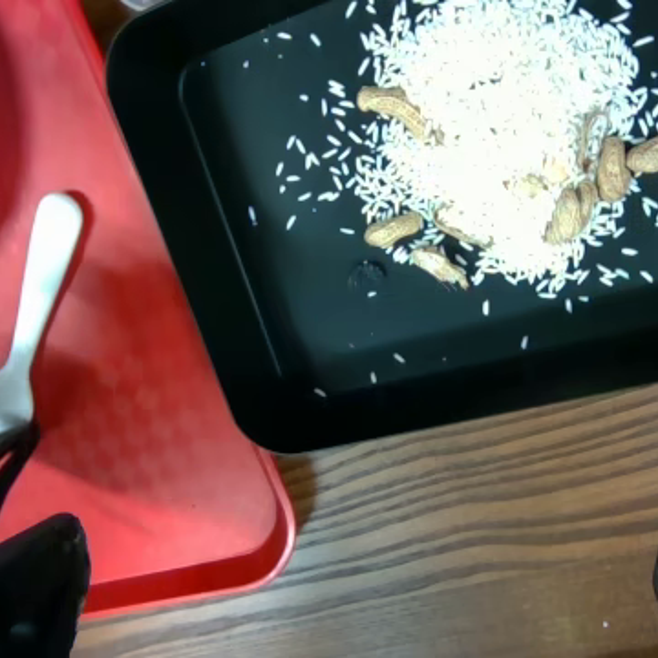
Is the gap between the fingertips and the red tray at (147, 465) smaller than 0.48 m? (yes/no)
yes
Would the gripper have to move left or right to meet the white plastic utensil at (4, 403)?
left
How much distance separates the camera from the white plastic utensil at (4, 403)? Give it in meters. A rough figure will do.
about 0.32 m
